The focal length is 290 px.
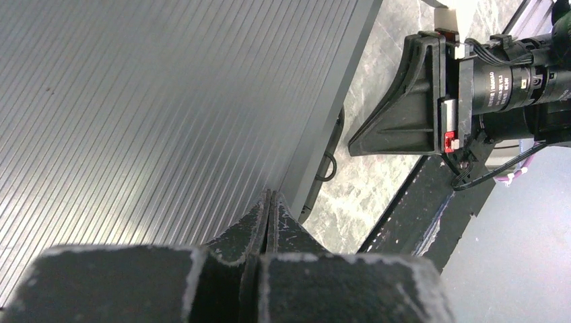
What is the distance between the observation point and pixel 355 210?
0.327 metres

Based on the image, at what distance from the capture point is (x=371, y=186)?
1.103ft

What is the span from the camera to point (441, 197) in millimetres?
379

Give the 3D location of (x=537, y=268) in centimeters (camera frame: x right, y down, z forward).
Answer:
(40.9, 17.1, 46.5)

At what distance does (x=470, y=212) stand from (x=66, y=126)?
1.494 ft

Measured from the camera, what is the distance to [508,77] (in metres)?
0.231

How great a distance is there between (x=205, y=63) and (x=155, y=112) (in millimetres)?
36

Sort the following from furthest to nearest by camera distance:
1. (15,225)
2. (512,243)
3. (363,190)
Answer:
(512,243) → (363,190) → (15,225)

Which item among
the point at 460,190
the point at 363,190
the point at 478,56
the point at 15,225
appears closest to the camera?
the point at 15,225

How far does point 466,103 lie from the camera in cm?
23.6

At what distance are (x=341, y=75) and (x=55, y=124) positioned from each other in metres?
0.149

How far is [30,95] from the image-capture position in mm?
126

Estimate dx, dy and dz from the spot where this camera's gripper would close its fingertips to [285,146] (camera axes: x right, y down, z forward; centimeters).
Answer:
(0.7, -2.7, 1.1)

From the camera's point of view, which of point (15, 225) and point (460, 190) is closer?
point (15, 225)

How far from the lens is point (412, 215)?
0.360m

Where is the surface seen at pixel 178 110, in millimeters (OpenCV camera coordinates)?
(-53, -26, 144)

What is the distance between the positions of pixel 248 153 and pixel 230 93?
0.109ft

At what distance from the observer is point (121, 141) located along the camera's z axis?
5.29 inches

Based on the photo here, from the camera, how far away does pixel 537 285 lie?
463mm

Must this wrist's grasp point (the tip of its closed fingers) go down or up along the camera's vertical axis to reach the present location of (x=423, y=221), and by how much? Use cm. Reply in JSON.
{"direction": "down", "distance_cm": 5.7}

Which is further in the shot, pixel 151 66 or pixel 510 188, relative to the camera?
pixel 510 188

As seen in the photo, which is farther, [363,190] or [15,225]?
[363,190]

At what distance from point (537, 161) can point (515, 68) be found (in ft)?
1.117

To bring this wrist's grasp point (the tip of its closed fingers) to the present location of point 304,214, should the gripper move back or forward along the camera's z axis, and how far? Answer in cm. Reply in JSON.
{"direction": "forward", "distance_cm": 13.5}

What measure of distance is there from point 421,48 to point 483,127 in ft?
0.768

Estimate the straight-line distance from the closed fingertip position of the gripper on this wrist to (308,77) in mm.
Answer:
74

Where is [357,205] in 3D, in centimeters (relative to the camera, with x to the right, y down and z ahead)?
(8.3, 4.8, 32.8)
